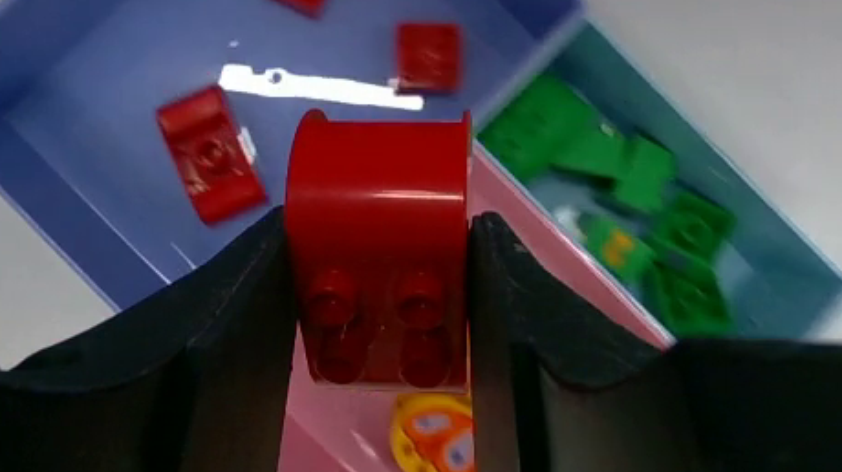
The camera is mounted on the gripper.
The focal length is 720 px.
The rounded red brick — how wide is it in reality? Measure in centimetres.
3.1 centimetres.

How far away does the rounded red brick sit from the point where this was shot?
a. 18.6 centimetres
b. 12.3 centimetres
b. 12.3 centimetres

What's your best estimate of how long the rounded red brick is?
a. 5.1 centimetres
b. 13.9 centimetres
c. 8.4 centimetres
a. 5.1 centimetres

